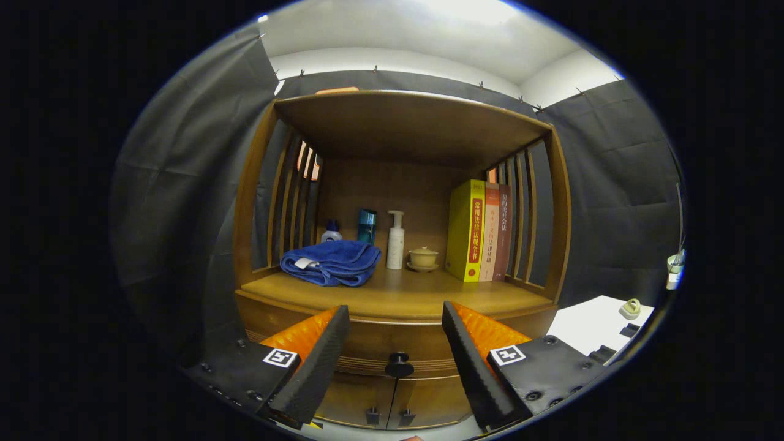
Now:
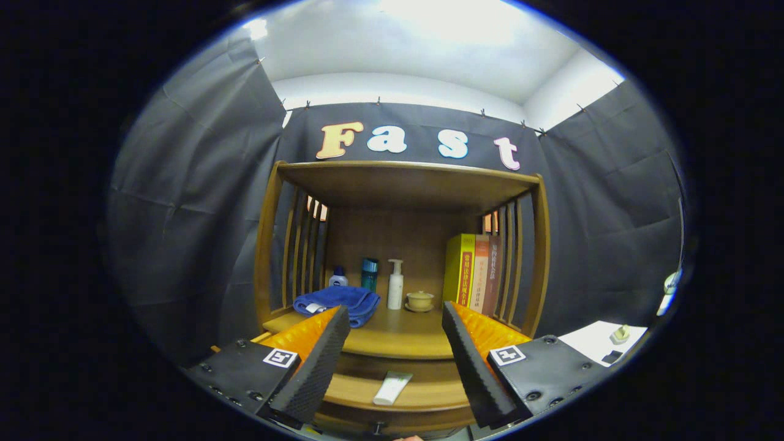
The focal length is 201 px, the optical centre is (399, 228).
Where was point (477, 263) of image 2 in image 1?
[488, 212]
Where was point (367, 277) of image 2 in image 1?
[364, 231]
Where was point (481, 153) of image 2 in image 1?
hidden
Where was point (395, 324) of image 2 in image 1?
[396, 285]
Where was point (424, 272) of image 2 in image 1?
[427, 227]
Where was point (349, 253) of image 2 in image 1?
[344, 207]
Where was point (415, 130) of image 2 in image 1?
hidden
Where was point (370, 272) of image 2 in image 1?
[367, 225]
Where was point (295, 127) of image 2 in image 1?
[287, 94]
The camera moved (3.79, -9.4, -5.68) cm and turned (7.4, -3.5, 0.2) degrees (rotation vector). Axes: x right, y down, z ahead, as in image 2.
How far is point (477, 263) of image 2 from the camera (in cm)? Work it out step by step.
Match in image 1: (488, 212)
Lens distortion: too large to triangulate
Depth ≈ 50.9 cm
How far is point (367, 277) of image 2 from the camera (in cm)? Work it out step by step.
Match in image 1: (364, 231)
Lens distortion: too large to triangulate
Depth ≈ 63.8 cm
